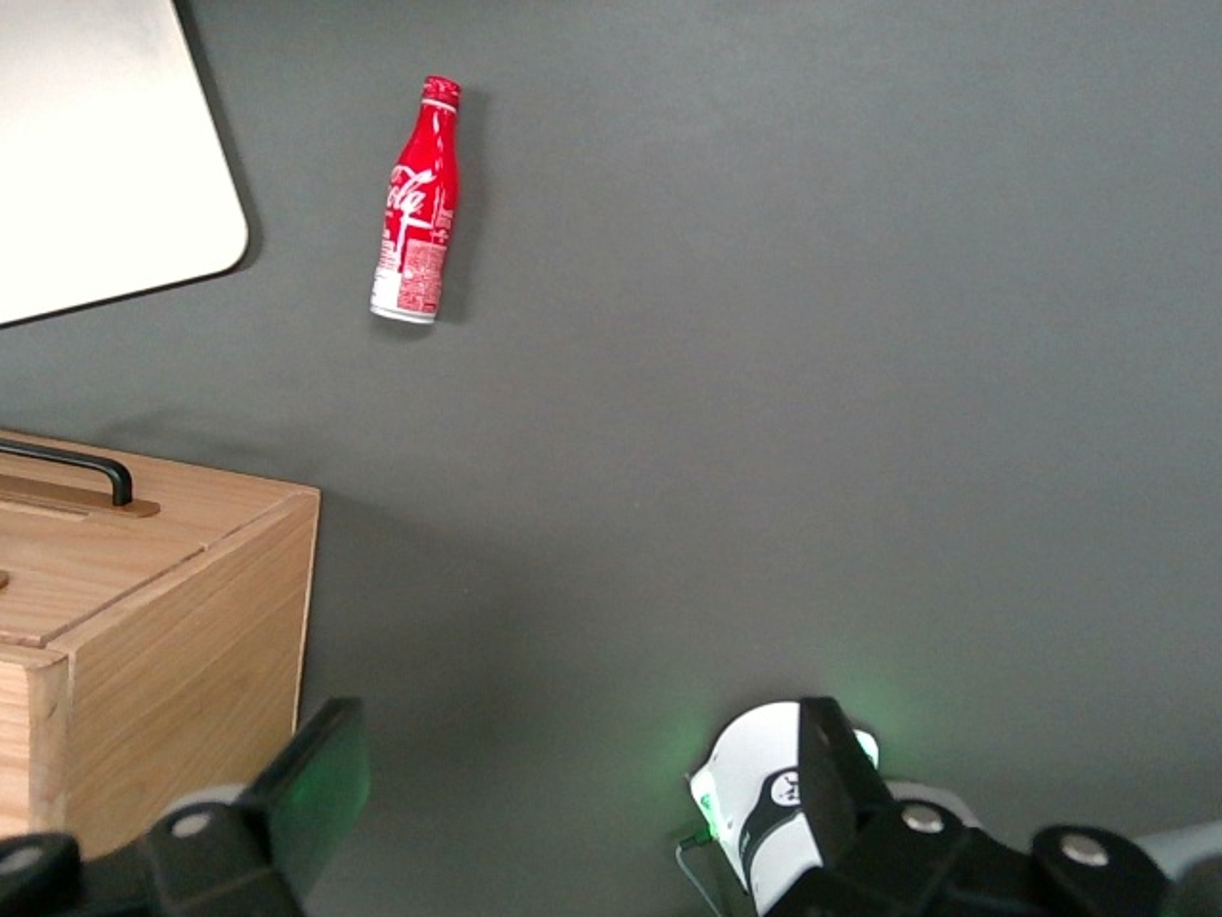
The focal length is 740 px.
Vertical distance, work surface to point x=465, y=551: 0 cm
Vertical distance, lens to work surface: 64 cm
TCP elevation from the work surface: 50 cm
